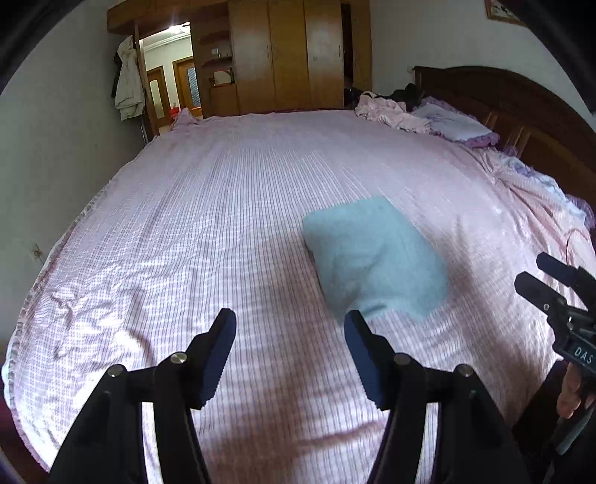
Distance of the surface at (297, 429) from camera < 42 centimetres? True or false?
True.
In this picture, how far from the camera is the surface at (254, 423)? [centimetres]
About 18.6 centimetres.
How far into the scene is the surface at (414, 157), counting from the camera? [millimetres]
About 679 millimetres.
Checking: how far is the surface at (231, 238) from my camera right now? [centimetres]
About 39.1 centimetres.
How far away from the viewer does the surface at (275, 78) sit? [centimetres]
About 234.3 centimetres.
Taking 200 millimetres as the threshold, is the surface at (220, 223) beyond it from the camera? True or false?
True.
